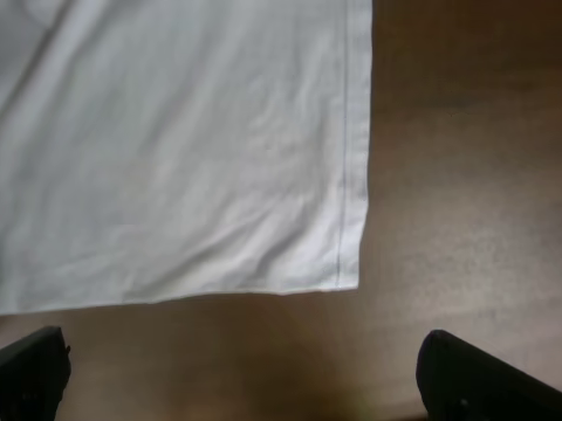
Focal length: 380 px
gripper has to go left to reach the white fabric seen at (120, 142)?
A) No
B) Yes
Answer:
B
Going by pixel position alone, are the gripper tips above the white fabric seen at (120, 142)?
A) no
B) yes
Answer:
A
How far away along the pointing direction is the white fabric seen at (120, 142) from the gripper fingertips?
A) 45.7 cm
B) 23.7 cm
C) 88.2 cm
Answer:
B
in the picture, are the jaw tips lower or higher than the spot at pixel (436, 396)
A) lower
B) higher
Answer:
B
